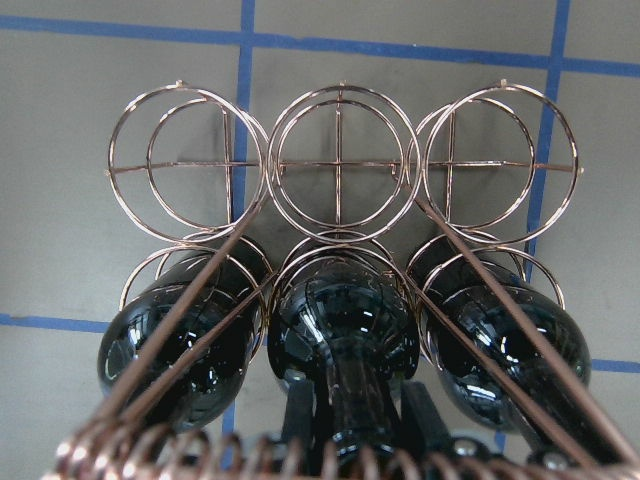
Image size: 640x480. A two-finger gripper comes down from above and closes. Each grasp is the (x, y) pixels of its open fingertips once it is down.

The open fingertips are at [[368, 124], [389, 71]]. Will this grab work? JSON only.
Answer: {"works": true}

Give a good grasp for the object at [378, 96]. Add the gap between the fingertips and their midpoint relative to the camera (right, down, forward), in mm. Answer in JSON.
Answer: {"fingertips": [[372, 113], [383, 82]], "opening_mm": 24, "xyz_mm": [39, -106, 352]}

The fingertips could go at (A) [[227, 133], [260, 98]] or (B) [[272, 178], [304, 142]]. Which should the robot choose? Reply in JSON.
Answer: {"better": "A", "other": "misses"}

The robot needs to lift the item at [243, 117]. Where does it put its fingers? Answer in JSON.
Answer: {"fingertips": [[225, 123], [246, 94]]}

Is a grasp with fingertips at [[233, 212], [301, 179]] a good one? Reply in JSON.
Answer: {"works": false, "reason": "blocked"}

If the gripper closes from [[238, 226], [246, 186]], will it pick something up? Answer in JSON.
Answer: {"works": false, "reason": "blocked"}

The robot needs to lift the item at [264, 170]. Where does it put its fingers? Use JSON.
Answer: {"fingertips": [[295, 237], [303, 198]]}

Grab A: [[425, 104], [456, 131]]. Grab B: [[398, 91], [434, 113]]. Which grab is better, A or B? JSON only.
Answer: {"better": "A", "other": "finger_hits_object"}

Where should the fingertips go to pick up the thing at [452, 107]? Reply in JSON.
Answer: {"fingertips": [[420, 109], [455, 132]]}

